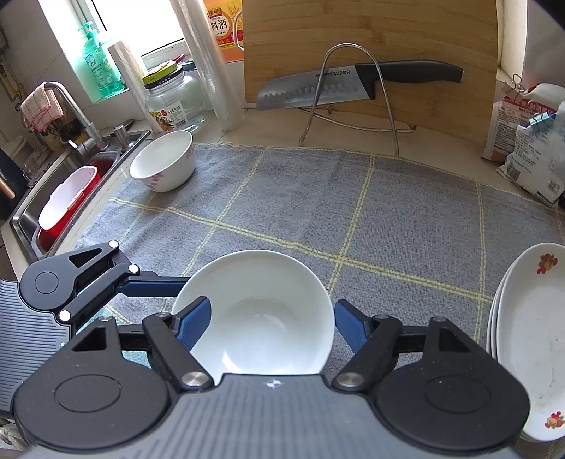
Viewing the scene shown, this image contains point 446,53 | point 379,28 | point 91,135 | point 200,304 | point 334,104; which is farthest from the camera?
point 91,135

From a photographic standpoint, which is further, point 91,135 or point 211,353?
point 91,135

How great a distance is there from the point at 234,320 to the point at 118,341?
3.87 inches

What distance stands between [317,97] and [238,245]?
8.59 inches

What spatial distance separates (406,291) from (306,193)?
160 mm

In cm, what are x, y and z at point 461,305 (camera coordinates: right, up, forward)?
(17.0, -5.8, 18.6)

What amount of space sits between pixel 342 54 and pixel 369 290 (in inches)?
10.82

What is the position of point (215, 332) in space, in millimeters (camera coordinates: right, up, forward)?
(-37, -58, 158)

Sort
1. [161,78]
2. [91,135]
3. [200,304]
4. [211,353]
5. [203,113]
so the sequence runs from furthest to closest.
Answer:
[91,135]
[203,113]
[161,78]
[211,353]
[200,304]

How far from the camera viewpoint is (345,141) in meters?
0.34

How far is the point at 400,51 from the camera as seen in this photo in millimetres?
219

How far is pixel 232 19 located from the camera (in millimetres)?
324

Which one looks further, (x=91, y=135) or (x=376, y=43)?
(x=91, y=135)

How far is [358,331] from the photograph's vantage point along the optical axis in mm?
98

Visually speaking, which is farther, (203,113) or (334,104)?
(203,113)

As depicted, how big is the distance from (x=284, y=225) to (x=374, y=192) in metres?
0.11

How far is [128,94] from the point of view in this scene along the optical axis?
56.7 cm

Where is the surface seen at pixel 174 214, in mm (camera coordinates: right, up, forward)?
(-130, 36, 332)

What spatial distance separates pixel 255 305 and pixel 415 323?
13.8 centimetres

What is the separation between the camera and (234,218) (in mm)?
311

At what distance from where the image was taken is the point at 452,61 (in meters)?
0.19

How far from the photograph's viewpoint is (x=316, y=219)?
28.0 centimetres

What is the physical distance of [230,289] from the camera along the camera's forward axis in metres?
0.17
